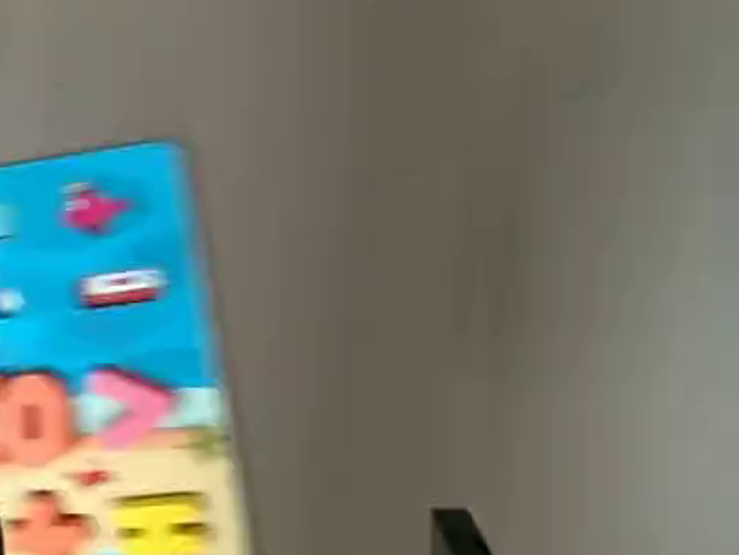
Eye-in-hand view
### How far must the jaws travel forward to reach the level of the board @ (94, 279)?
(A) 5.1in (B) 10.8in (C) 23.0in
A

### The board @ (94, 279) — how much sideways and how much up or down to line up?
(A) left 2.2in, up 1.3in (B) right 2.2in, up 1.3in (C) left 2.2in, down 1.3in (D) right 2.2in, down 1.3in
A

